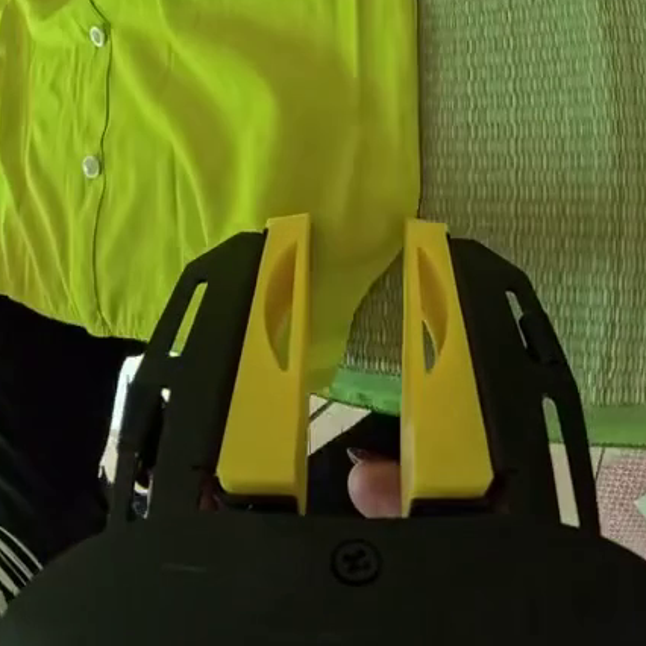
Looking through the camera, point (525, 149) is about 124 mm away.
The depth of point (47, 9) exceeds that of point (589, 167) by 157 mm.
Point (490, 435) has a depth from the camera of 69 mm.
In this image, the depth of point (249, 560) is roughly 52 mm.
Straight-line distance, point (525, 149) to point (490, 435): 103 mm.
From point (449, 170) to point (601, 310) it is 72 mm.
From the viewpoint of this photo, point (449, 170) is 140 mm away.
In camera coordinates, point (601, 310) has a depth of 120 mm.
